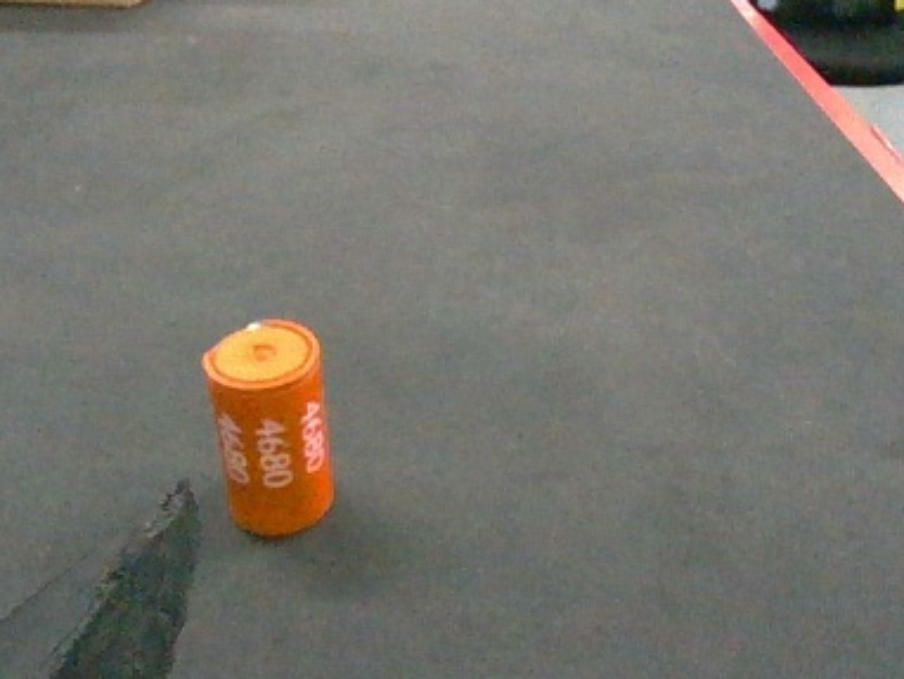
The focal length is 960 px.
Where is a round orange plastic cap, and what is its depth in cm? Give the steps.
Position in the image: (261, 356)
Edges: (207, 356), (315, 356)
Apparent span = 315 - 207 = 108 px
True span: about 4.2 cm
Distance from the camera = focal length * true span / apparent span = 960 * 4.2 / 108 = 37.3 cm
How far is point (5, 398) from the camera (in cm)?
48.2
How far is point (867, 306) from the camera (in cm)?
58.8
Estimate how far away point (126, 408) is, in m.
0.475
